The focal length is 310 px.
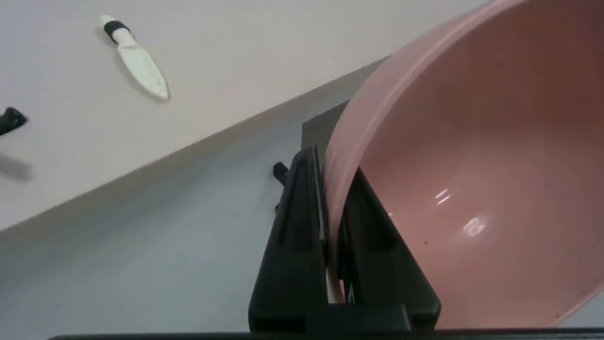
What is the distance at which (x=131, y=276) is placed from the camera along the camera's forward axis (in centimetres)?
30.9

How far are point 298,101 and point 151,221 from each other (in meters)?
0.18

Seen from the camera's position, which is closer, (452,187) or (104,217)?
(452,187)

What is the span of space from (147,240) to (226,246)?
12.2cm

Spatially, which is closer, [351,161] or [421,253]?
[351,161]

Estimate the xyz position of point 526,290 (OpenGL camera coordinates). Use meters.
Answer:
(0.109, -0.054, -0.145)

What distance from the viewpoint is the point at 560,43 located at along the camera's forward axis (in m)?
0.12

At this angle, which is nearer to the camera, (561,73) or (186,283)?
(561,73)

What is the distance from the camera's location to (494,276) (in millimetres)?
152

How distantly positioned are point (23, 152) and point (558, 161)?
1.033 feet

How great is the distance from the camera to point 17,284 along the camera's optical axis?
225 mm

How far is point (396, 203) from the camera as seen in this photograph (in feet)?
0.51

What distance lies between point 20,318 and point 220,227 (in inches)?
7.25

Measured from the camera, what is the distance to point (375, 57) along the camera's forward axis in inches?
13.81

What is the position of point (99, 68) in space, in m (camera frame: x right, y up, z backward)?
(-0.180, 0.097, -0.274)

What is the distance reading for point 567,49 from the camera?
0.388 feet

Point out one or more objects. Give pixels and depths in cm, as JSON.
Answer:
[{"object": "bowl", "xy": [472, 161], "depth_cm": 16.0}]

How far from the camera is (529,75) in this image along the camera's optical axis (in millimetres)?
131
